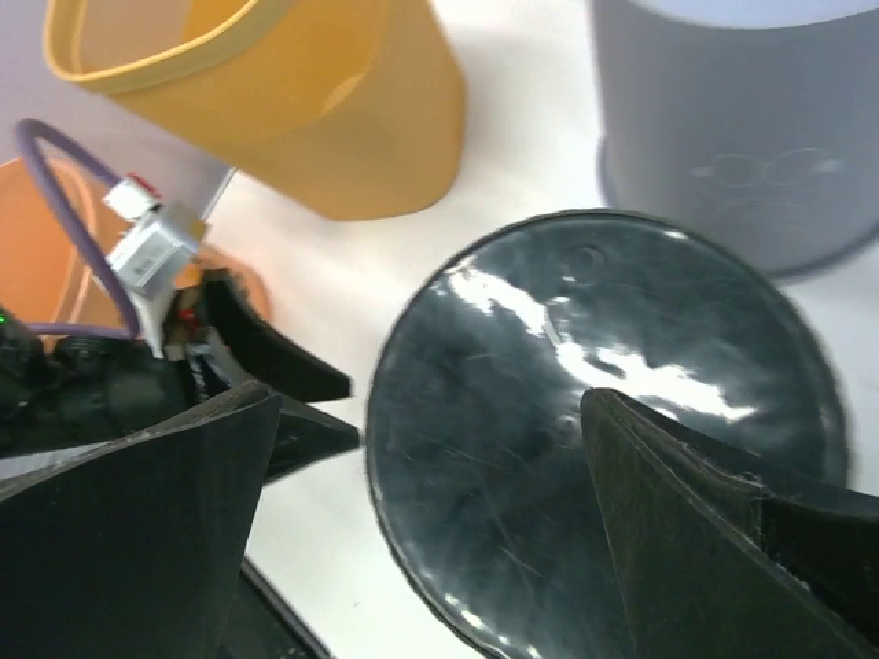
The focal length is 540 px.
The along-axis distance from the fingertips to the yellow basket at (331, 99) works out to 30cm.
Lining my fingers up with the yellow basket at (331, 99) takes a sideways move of 8cm left.
